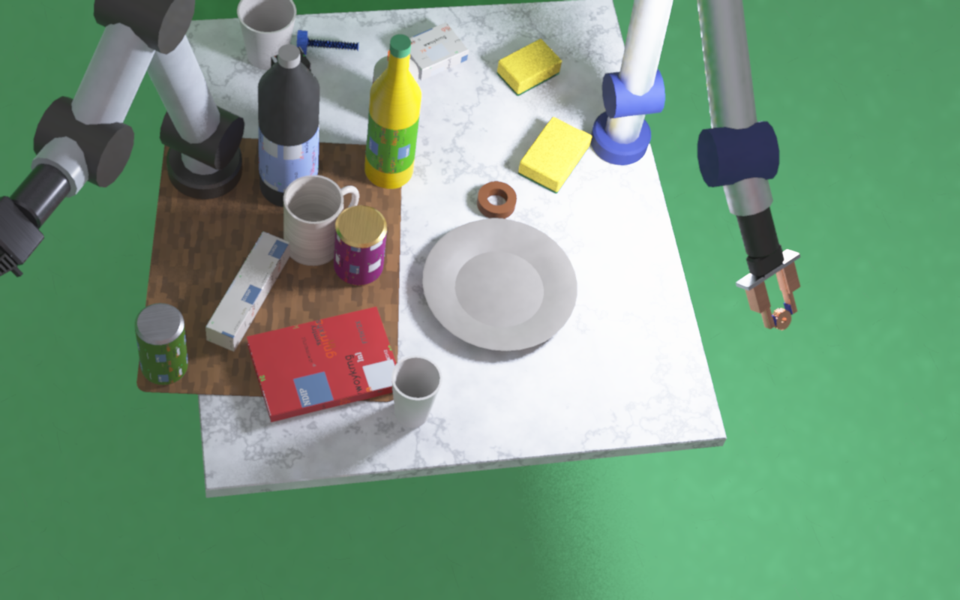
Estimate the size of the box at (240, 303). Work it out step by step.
True size ≈ 18.8 cm
Edges: (217, 344), (278, 238)
Size in the image = sqrt((278 - 217)^2 + (344 - 238)^2) = 122 px
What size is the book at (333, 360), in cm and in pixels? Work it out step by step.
True size ≈ 19.4 cm
Edges: (258, 379), (390, 347)
Size in the image = sqrt((390 - 258)^2 + (379 - 347)^2) = 136 px
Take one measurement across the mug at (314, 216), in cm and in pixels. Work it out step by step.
True size ≈ 13.2 cm
Edges: (299, 262), (327, 178)
Size in the image = sqrt((327 - 299)^2 + (262 - 178)^2) = 89 px
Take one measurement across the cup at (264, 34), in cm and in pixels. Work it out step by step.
True size ≈ 7.5 cm
Edges: (242, 34), (291, 34)
Size in the image = 291 - 242 = 49 px
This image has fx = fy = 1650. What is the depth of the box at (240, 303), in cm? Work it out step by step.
Distance from the camera = focal length * true size / size in the image = 1650 * 18.8 / 122 = 254.3 cm
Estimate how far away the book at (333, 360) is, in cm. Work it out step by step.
Distance from the camera = focal length * true size / size in the image = 1650 * 19.4 / 136 = 235.4 cm
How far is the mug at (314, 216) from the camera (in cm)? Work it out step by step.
Distance from the camera = focal length * true size / size in the image = 1650 * 13.2 / 89 = 244.7 cm
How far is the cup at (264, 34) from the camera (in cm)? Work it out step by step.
Distance from the camera = focal length * true size / size in the image = 1650 * 7.5 / 49 = 252.6 cm
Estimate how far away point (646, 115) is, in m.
3.629
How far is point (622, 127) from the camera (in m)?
2.566
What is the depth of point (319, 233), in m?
2.392
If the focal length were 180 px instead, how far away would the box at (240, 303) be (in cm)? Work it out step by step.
Distance from the camera = focal length * true size / size in the image = 180 * 18.8 / 122 = 27.7 cm
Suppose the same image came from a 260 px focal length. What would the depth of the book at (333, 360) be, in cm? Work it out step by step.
Distance from the camera = focal length * true size / size in the image = 260 * 19.4 / 136 = 37.1 cm
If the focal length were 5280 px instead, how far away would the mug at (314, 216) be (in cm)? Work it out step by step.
Distance from the camera = focal length * true size / size in the image = 5280 * 13.2 / 89 = 783.1 cm
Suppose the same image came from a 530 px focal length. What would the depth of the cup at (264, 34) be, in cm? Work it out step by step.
Distance from the camera = focal length * true size / size in the image = 530 * 7.5 / 49 = 81.1 cm
